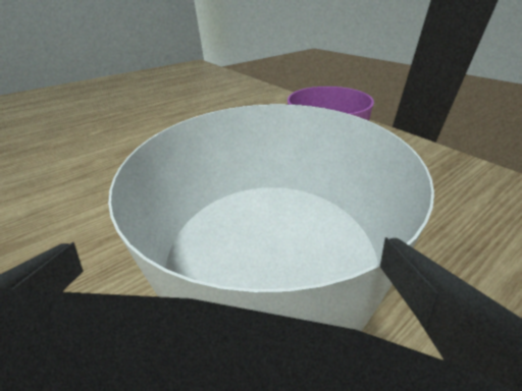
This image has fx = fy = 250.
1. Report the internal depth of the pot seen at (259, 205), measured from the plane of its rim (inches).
3.8
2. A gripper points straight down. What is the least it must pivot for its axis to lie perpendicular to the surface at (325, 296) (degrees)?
90
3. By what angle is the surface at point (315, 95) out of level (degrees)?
90
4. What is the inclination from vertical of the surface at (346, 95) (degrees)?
1
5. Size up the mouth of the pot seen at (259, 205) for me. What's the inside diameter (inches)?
7.4
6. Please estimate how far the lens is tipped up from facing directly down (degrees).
51
